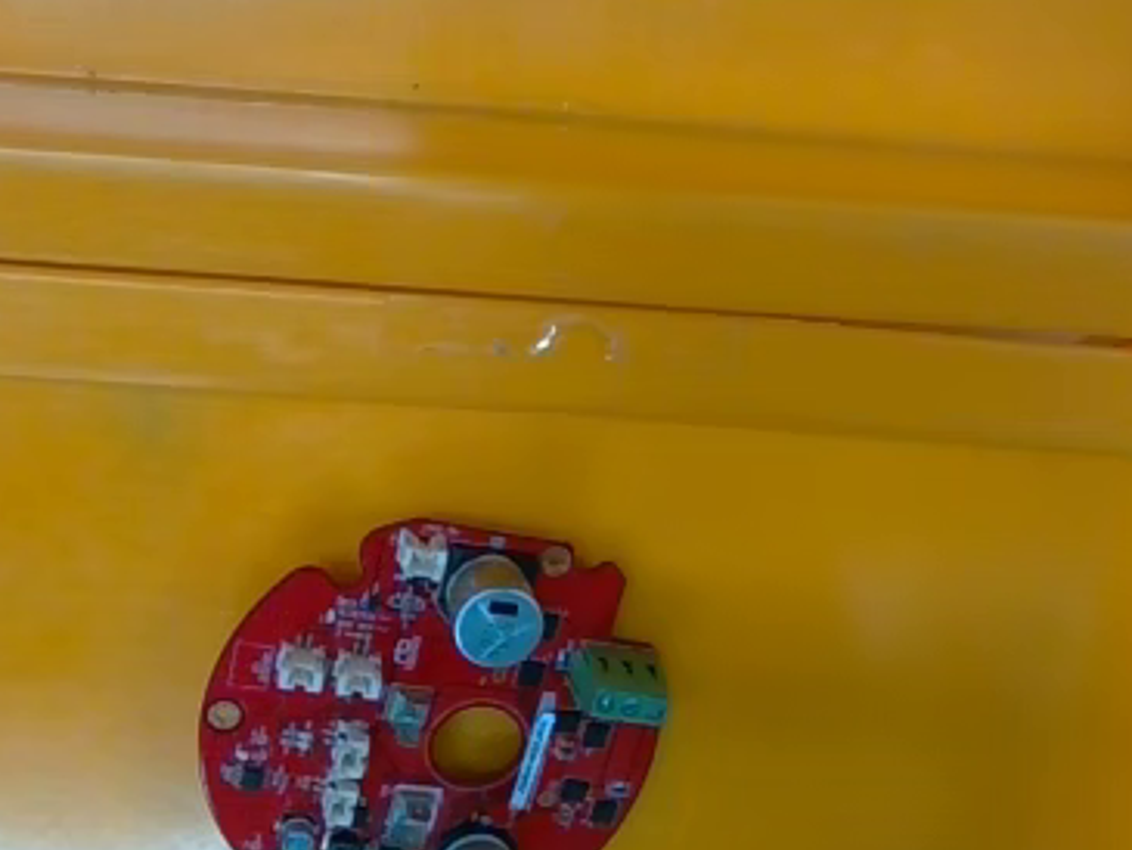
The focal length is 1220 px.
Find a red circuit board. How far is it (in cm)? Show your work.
Location: (364, 798)
Edge pixels: (204, 767), (568, 691)
Apparent size = sqrt((568 - 204)^2 + (767 - 691)^2) = 372 px
True size ≈ 7.3 cm
Depth = focal length * true size / apparent size = 1220 * 7.3 / 372 = 23.9 cm
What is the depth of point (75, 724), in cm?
25.0
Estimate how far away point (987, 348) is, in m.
0.16
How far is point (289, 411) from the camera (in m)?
0.23
